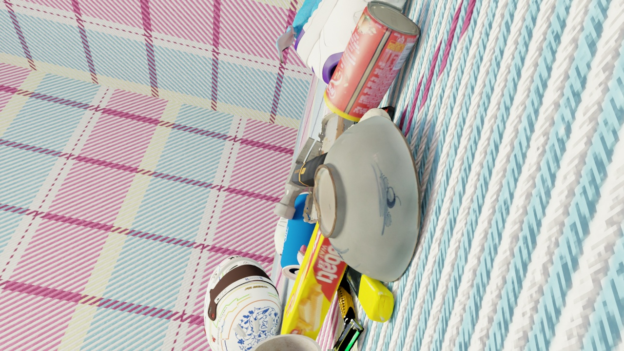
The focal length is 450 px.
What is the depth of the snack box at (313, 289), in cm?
56.0
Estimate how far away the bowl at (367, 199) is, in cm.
40.5
